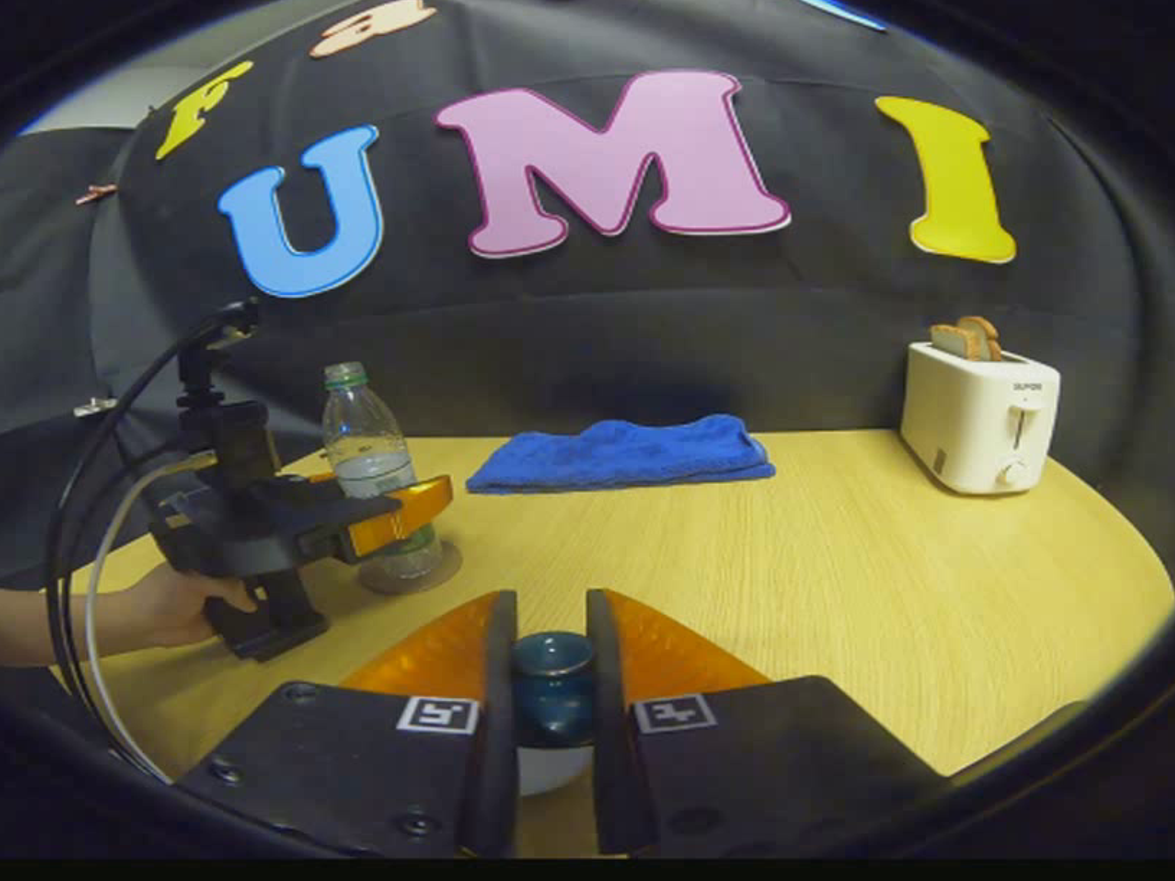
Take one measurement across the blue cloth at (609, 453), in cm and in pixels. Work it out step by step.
Actual size ≈ 34.1 cm
Opposite edges: (485, 462), (760, 444)
Apparent size = sqrt((760 - 485)^2 + (462 - 444)^2) = 276 px
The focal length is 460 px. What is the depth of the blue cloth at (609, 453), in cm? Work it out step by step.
Distance from the camera = focal length * actual size / apparent size = 460 * 34.1 / 276 = 56.8 cm
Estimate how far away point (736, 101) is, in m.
0.361
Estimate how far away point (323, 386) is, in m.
0.687
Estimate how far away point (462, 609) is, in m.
0.125
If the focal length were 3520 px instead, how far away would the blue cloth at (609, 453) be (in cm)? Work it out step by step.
Distance from the camera = focal length * actual size / apparent size = 3520 * 34.1 / 276 = 434.9 cm
